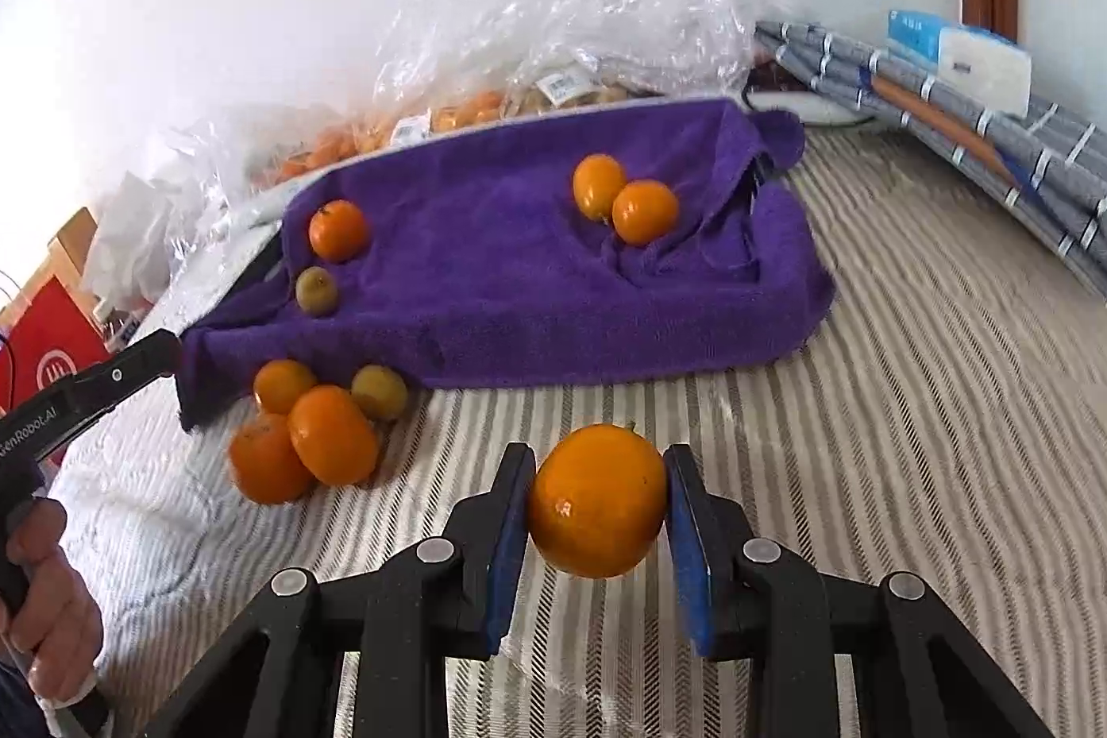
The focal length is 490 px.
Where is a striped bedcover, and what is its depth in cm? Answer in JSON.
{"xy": [1000, 436], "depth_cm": 13.3}
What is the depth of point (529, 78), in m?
0.38
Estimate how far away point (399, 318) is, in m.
0.19
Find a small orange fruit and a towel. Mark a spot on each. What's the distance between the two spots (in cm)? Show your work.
Small orange fruit: at (643, 214), depth: about 22.9 cm
Towel: at (484, 282), depth: about 24.6 cm
Gap across the image: about 8.6 cm
Depth gap = 24.6 - 22.9 = 1.7 cm
Straight-line distance = sqrt(gap across the image^2 + depth gap^2) = sqrt(8.6^2 + 1.7^2) = 8.8 cm
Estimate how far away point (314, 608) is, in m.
0.06
